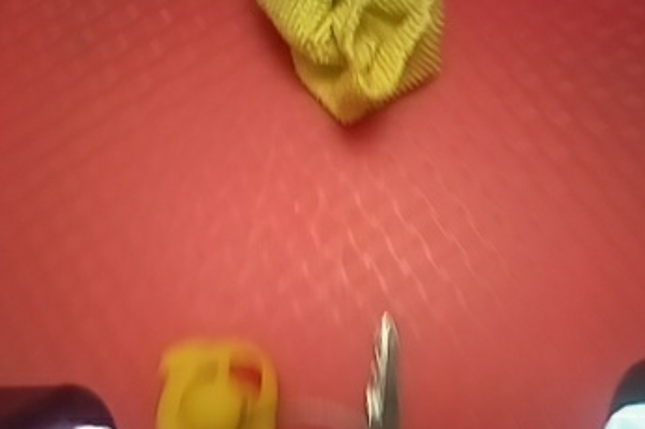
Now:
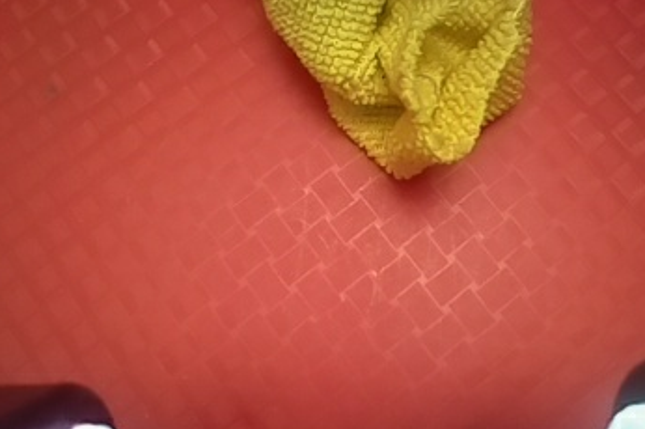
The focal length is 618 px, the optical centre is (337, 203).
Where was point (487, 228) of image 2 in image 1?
[408, 164]
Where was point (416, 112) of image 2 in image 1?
[353, 62]
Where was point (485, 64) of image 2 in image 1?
[406, 35]
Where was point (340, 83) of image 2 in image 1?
[303, 44]
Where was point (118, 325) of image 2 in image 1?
[124, 219]
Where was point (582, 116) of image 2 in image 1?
[485, 87]
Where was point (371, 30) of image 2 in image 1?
[328, 8]
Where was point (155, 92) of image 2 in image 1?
[164, 49]
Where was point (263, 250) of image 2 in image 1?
[239, 170]
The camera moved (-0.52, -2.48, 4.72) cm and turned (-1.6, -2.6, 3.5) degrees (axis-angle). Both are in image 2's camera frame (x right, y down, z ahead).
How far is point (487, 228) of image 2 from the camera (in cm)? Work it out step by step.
Match in image 1: (408, 164)
Lens distortion: small
Corrected for the turn = (408, 164) rotated by (1.6, 2.6, -3.5) degrees = (434, 141)
Parallax in y = 141 − 228 = -87 px
Pixels from centre = 141 − 203 = -62 px
Depth = (focal length × move down − pixels from centre × move ahead) ÷ parallax = (618 × (-2.48) − (-62) × 4.72) ÷ (-87) = (-1532.64 − (-292.64)) ÷ (-87) = -1240 ÷ (-87) = 14.3 cm
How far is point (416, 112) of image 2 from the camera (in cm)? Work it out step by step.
Match in image 1: (353, 62)
Lens distortion: small
Corrected for the turn = (353, 62) rotated by (1.6, 2.6, -3.5) degrees = (372, 42)
Parallax in y = 42 − 112 = -70 px
Pixels from centre = 42 − 203 = -161 px
Depth = (focal length × move down − pixels from centre × move ahead) ÷ parallax = (618 × (-2.48) − (-161) × 4.72) ÷ (-70) = (-1532.64 − (-759.92)) ÷ (-70) = -772.72 ÷ (-70) = 11.0 cm
